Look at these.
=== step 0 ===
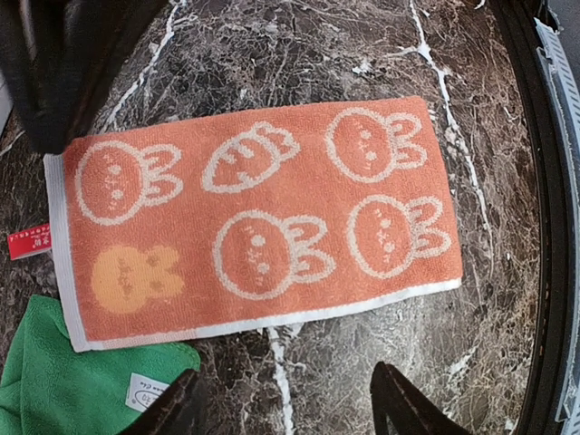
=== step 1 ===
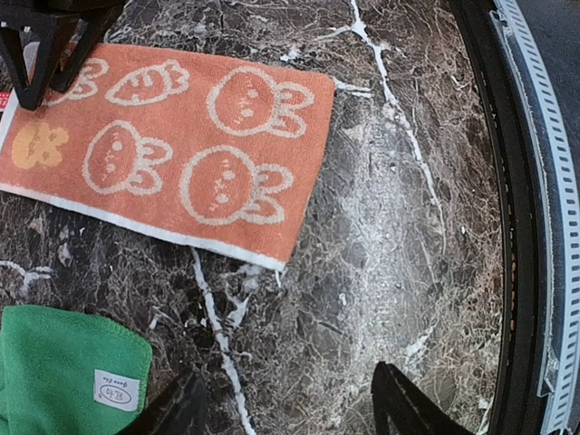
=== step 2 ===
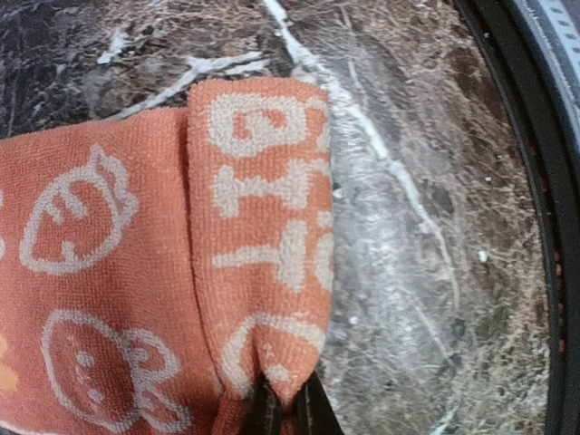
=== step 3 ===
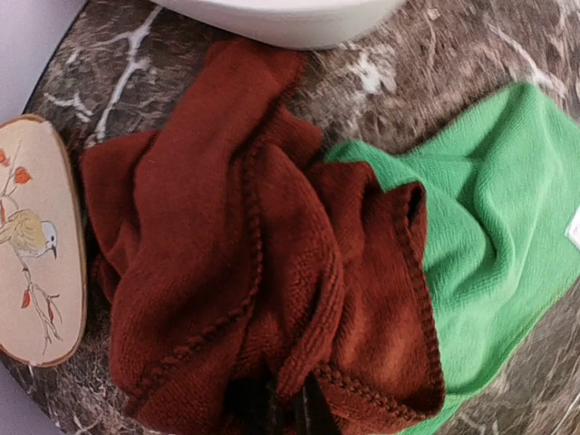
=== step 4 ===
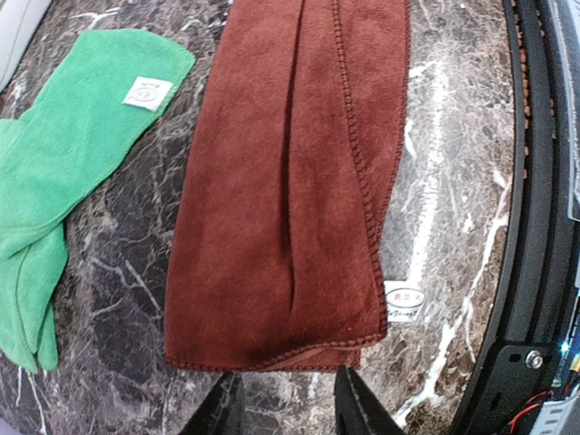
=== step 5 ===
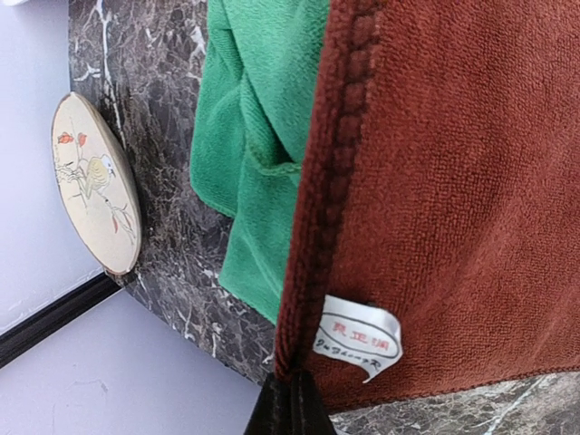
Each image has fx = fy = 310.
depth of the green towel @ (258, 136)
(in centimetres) The camera sees the green towel @ (258, 136) at a depth of 12.2 centimetres.
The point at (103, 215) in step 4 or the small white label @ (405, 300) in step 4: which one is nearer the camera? Between the small white label @ (405, 300) in step 4 and the point at (103, 215) in step 4, the nearer to the camera turns out to be the small white label @ (405, 300) in step 4.
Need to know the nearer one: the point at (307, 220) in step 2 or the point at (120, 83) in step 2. Depth-wise, of the point at (307, 220) in step 2 and the point at (120, 83) in step 2, the nearer is the point at (307, 220) in step 2.
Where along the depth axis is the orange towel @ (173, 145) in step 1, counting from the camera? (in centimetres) The z-distance from the camera to the orange towel @ (173, 145) in step 1 is 18.3 centimetres.
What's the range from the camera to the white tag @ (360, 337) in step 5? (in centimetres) The white tag @ (360, 337) in step 5 lies at roughly 11.3 centimetres from the camera.
